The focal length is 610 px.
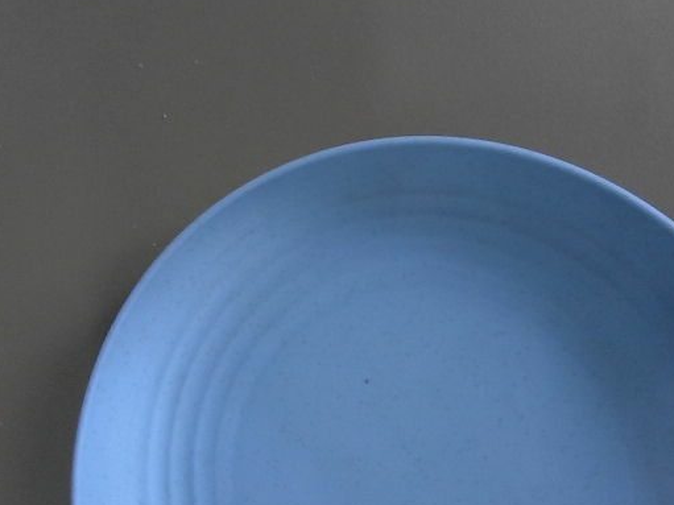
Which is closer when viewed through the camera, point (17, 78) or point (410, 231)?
point (410, 231)

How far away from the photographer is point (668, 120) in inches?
7.65

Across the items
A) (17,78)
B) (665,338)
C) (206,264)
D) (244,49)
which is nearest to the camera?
(665,338)

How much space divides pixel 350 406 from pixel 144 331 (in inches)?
2.93

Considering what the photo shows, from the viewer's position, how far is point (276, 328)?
0.712ft

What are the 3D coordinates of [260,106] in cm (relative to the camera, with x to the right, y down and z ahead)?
(-2.9, -5.5, 22.8)

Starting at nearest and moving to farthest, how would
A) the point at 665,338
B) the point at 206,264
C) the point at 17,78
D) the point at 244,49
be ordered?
the point at 665,338 → the point at 206,264 → the point at 244,49 → the point at 17,78

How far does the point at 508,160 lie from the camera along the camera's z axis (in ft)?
0.583

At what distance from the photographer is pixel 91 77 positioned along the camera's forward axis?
246mm

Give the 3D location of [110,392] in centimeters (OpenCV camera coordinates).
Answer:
(-7.6, 4.7, 20.8)

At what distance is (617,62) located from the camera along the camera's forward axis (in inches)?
7.81

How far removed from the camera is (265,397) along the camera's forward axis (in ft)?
0.718

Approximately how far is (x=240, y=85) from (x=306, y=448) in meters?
0.136

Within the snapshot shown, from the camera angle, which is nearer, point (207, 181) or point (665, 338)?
point (665, 338)

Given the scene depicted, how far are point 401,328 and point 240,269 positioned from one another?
0.059 meters

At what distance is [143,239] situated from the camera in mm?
238

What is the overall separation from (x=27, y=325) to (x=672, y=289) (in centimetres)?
23.4

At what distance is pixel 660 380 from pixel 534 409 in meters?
0.039

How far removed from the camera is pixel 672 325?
0.586 ft

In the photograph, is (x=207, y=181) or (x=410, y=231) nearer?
(x=410, y=231)

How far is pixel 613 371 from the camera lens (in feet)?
0.626

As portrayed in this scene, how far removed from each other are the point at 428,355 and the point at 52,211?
0.524 feet

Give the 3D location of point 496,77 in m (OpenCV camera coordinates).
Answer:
(0.055, -0.061, 0.208)
